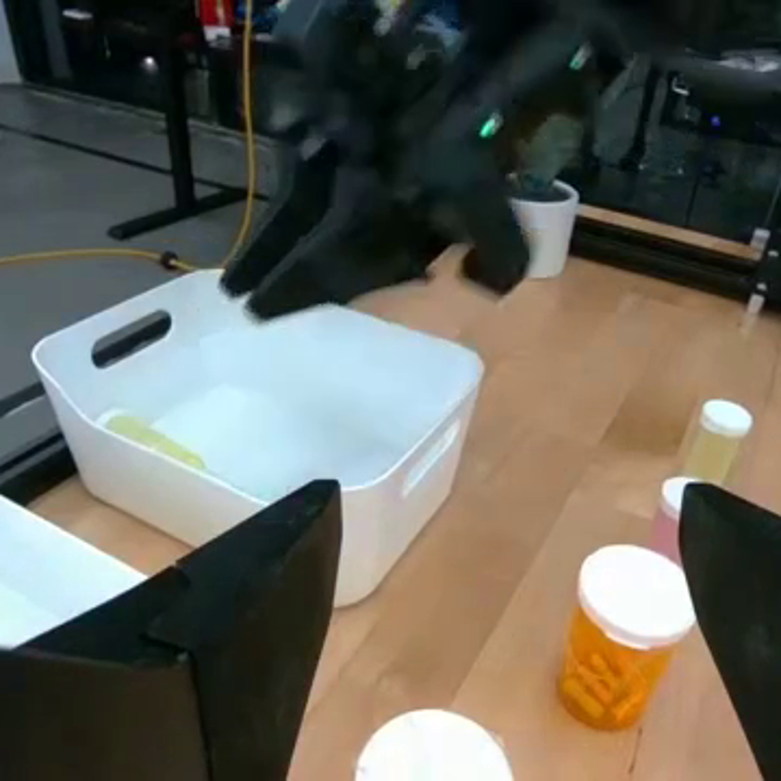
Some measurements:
### Is the yellowish bottle located at x=725, y=421 to the gripper's left or to its right?
Right

### What's the depth to the yellowish bottle located at x=725, y=421?
37.8 cm

